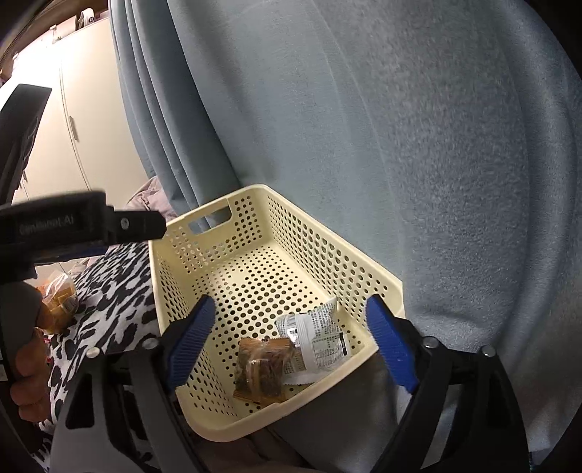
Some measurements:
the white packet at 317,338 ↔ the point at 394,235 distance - 125 mm
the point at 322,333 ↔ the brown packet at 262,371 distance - 72 mm
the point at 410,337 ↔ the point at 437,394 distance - 33 mm
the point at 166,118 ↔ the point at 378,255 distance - 335 mm
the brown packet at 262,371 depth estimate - 185 mm
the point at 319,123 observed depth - 172 mm
